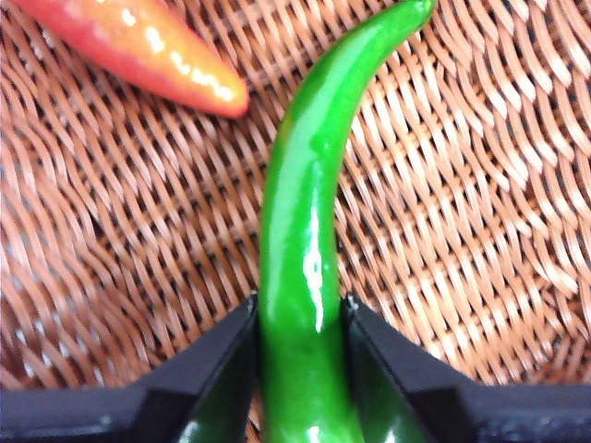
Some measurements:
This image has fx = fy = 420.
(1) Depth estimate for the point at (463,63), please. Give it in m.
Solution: Roughly 0.157 metres.
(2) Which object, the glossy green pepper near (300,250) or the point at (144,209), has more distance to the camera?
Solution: The point at (144,209), I'd say.
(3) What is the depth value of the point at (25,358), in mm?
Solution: Somewhere near 156 millimetres.
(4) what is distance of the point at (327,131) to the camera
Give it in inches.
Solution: I'd estimate 4.5 inches.
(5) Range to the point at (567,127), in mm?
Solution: It's roughly 156 millimetres from the lens.
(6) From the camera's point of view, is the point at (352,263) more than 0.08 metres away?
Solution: Yes
